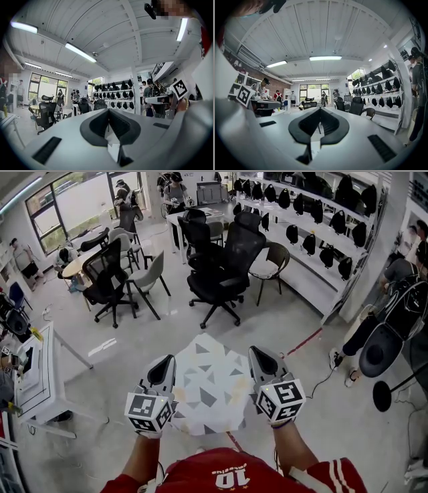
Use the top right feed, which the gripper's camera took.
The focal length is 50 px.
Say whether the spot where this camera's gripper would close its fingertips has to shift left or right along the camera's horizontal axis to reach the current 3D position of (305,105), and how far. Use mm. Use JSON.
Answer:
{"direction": "left", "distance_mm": 496}

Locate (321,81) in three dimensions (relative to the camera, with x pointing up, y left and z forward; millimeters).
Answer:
(159, -47, 4978)

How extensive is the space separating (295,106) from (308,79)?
3057 mm

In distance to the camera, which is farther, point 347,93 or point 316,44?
point 347,93

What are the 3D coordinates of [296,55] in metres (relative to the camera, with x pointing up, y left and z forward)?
(1.181, 1.076, 1.893)

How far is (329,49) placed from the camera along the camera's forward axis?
1697 mm

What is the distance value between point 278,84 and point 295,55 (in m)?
3.53

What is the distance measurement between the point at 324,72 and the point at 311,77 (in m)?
1.09

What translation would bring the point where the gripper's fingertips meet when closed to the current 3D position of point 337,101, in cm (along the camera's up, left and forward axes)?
(-59.2, -55.0, 151.7)

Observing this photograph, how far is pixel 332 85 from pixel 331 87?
0.991ft

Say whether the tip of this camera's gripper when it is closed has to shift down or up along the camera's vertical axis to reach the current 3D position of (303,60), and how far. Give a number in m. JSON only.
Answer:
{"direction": "up", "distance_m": 0.988}

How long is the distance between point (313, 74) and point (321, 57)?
2.26m

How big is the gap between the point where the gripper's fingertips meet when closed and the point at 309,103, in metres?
1.69

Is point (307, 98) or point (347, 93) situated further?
point (347, 93)

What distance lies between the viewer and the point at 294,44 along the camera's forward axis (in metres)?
1.35

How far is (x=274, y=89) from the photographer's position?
313.8cm

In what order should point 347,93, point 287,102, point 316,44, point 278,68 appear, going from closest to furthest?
point 316,44
point 278,68
point 287,102
point 347,93

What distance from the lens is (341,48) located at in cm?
163.3

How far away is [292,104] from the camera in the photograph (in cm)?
461.9

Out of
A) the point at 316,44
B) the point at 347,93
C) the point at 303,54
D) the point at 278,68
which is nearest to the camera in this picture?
the point at 316,44

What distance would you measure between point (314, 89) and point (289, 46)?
4021 mm

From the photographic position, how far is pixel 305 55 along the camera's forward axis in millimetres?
1949

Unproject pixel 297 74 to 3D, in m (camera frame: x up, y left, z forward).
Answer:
(0.695, 1.831, 3.676)

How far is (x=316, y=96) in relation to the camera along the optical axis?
4.76m

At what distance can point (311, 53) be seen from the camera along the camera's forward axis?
6.128 ft

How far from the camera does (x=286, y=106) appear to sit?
3201 millimetres

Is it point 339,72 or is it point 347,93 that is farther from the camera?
point 347,93
